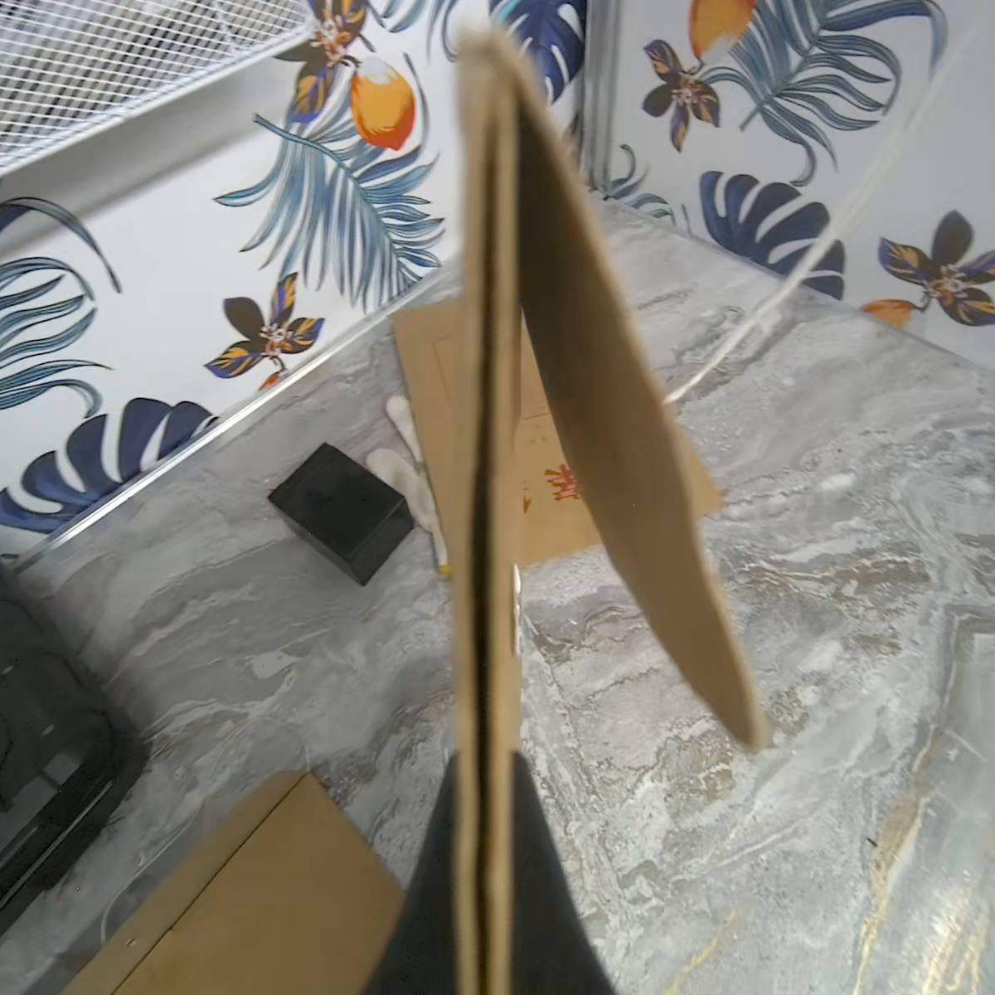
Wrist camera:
How wide does the hand have to open to take the small black box? I need it in inches. -> Around 2.9 in, I'd say.
Compute the real length of the small black box. I need it in inches. -> I'd guess 4.5 in.
